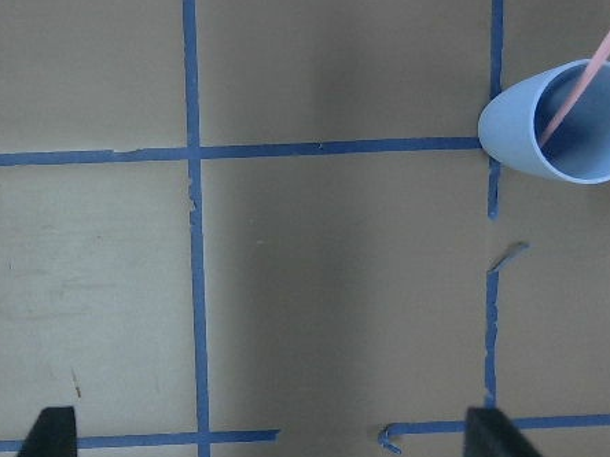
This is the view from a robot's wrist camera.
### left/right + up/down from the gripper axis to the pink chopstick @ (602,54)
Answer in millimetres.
right 219 and up 118

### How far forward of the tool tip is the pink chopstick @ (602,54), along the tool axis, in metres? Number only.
0.233

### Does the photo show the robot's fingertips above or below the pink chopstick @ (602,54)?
below

